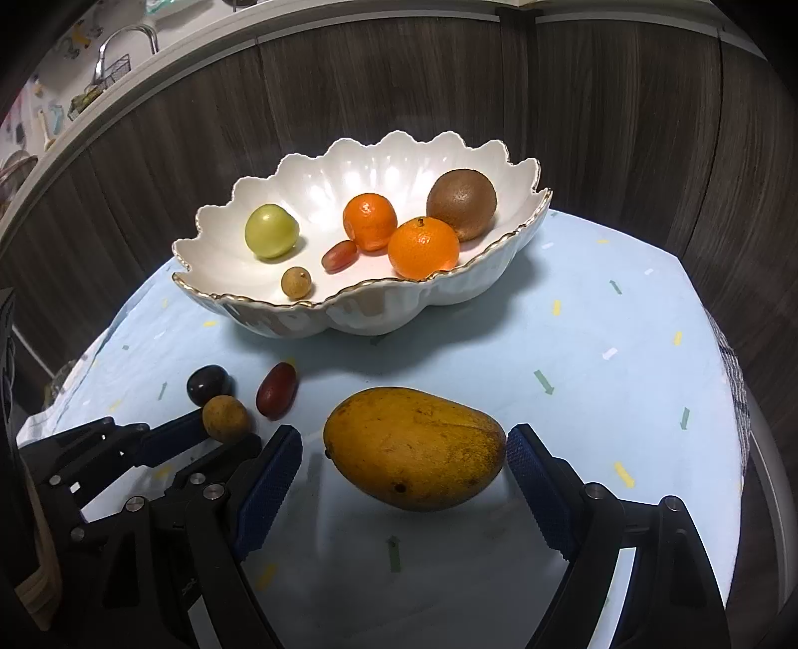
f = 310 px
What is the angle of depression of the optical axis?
About 45°.
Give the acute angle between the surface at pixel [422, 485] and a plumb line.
About 52°.
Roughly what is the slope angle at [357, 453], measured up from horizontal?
About 31°.
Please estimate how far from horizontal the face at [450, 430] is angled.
About 20°.
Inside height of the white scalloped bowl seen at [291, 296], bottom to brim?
About 6.1 cm.
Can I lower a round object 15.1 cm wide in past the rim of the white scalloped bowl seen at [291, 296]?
Yes.
